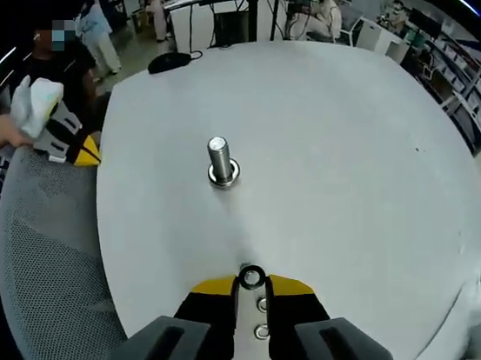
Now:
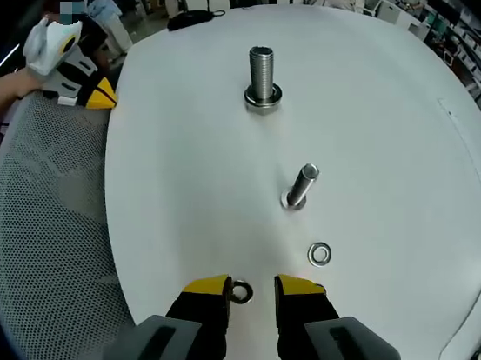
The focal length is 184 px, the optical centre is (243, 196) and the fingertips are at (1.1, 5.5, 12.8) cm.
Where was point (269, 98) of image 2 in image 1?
[228, 177]
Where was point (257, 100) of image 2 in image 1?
[218, 179]
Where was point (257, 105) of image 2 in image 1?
[219, 184]
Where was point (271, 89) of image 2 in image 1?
[230, 169]
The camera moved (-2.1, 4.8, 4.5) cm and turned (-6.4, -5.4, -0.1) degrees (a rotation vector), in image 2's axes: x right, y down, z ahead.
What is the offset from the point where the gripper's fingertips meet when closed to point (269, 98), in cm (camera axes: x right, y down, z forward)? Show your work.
Match in image 1: (228, 177)
Lens distortion: too large to triangulate
Depth by eye ~ 15.5 cm
Right of the camera ~ 2.4 cm
Down from the camera ~ -9.2 cm
From the fingertips = (right, down, depth) - fingertips = (2.4, -9.2, 15.5) - (1.1, 5.5, 12.8) = (1.3, -14.7, 2.7) cm
Between the fingers? no
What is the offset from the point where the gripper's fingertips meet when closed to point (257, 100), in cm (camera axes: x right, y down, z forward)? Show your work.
Match in image 1: (218, 179)
Lens distortion: too large to triangulate
Depth by eye ~ 15.6 cm
Right of the camera ~ 1.2 cm
Down from the camera ~ -9.0 cm
From the fingertips = (right, down, depth) - fingertips = (1.2, -9.0, 15.6) - (1.1, 5.5, 12.8) = (0.1, -14.5, 2.8) cm
Between the fingers? no
